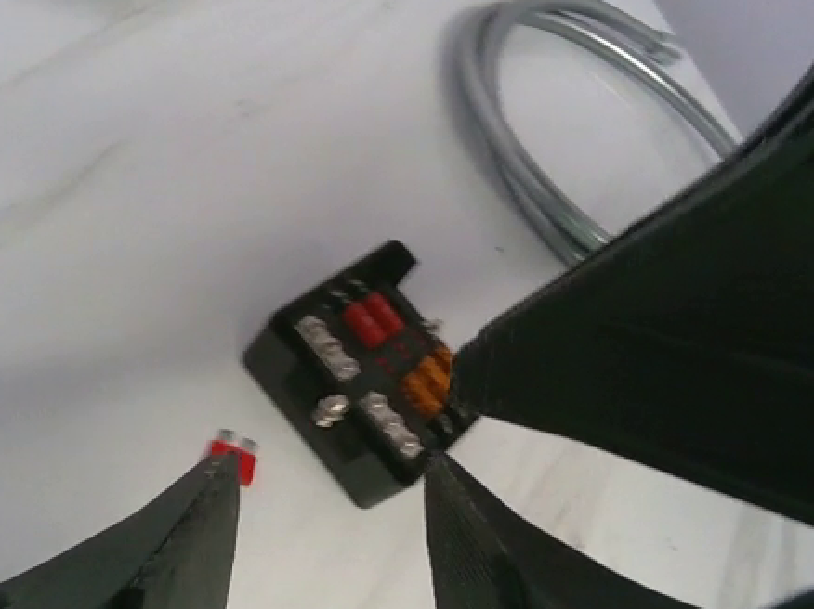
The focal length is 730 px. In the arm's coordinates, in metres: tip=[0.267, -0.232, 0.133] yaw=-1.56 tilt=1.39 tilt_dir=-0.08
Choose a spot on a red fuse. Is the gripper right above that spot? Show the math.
Red fuse: at (370, 335)
Going straight down, the gripper lands at: (142, 584)
Offset right in the image ≈ 0.073 m
Offset up in the image ≈ 0.101 m
Image right, in the arm's axes = (cos(yaw), sin(yaw)) = (cos(-1.56), sin(-1.56)) = (0.011, -1.000)
Image up, in the arm's axes = (-sin(yaw), cos(yaw)) = (1.000, 0.011)
Move = offset right · image right + offset up · image up = 0.073 · (0.011, -1.000) + 0.101 · (1.000, 0.011) = (0.102, -0.072) m
Goal = tip + move = (0.267, -0.232) + (0.102, -0.072) = (0.369, -0.304) m
Length of the move = √(0.102² + (-0.072)²) = 0.125 m
Lined up (within 0.02 m)? 0.125 ≥ 0.02, so no
